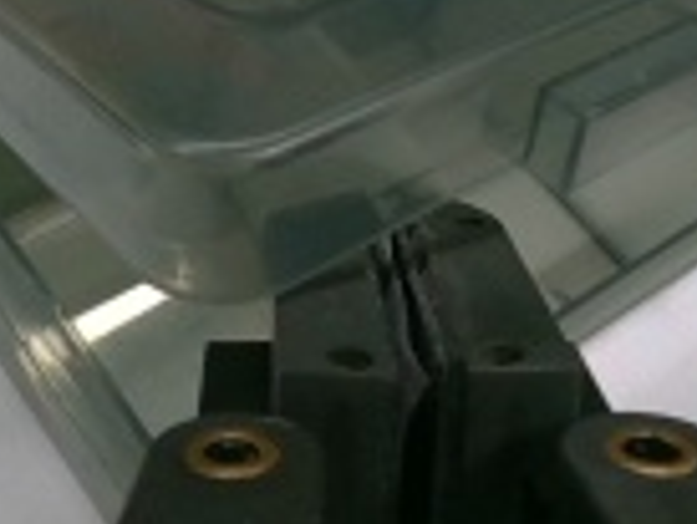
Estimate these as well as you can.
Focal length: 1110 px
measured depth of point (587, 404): 8.4cm
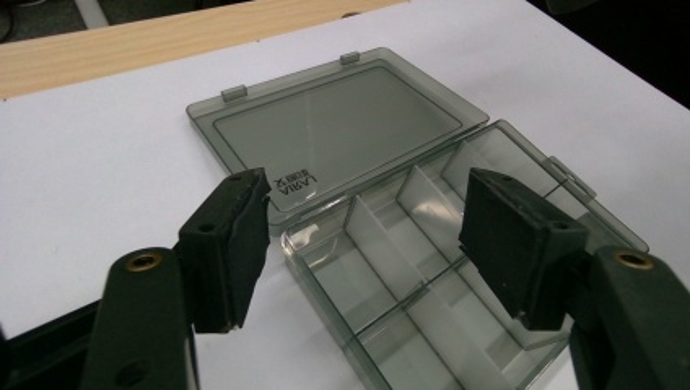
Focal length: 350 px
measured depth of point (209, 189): 23.9cm
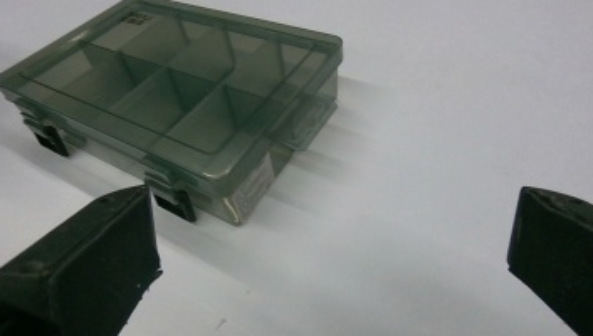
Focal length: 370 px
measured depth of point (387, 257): 18.7cm
